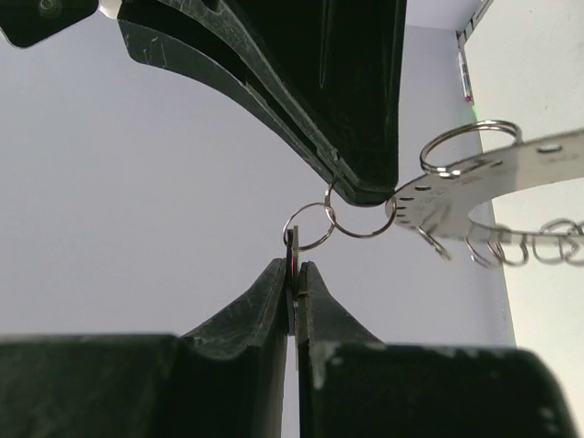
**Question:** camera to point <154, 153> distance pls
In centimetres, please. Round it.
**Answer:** 69cm, roughly.

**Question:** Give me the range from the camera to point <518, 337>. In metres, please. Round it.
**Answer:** 0.61m or so.

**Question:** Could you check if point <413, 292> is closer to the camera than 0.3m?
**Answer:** no

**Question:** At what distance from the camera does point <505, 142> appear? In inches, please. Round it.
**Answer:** It's about 26in away.

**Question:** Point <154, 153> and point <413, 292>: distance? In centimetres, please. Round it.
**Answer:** That's roughly 51cm.

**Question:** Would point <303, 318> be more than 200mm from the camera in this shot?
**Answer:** no

